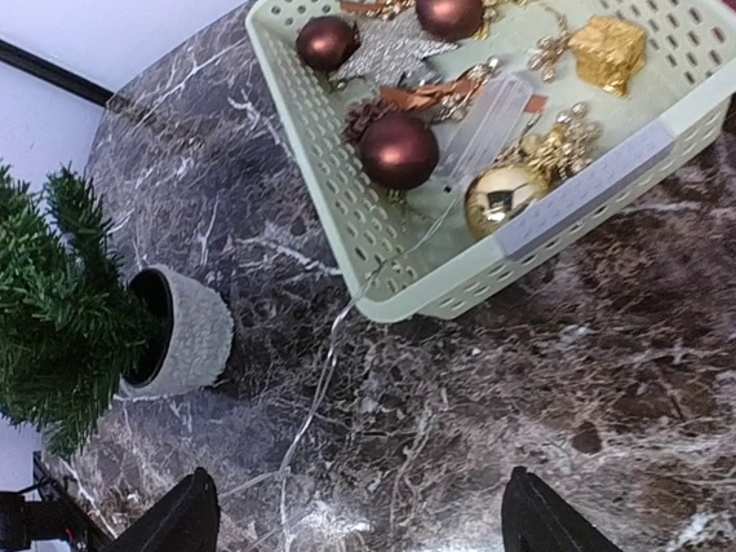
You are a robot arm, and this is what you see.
The distance between the lens and the spot at <120, 464> is 0.424 m.
Of the spot at <364, 436> and the spot at <566, 519>, the one in front from the camera's view is the spot at <566, 519>.
From the viewpoint of this photo, the spot at <639, 453> is 0.178 m away.
Comparing the spot at <471, 292> and the spot at <149, 313>, the smaller distance from the camera belongs to the spot at <471, 292>.
